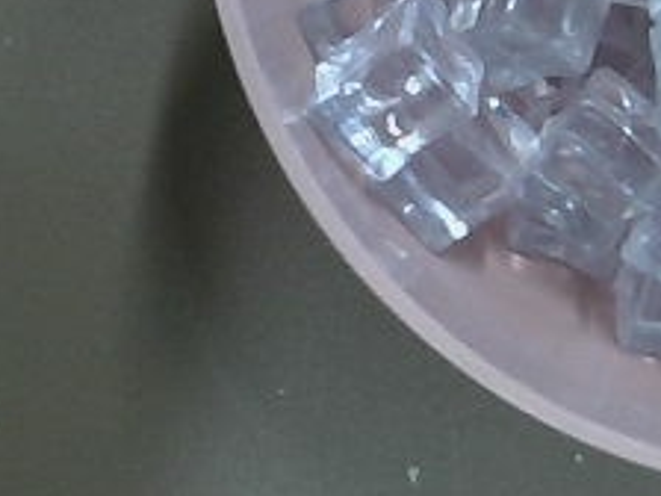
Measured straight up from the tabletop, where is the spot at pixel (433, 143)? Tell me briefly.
It's 6.4 cm up.
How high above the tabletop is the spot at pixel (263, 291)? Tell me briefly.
It's 0.0 cm up.
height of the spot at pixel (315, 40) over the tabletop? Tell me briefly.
Its height is 6.1 cm.
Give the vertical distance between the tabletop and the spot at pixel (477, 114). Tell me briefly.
Its height is 6.2 cm.
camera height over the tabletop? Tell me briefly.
The camera is at 30.9 cm.
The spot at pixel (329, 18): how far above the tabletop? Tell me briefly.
Its height is 5.8 cm.
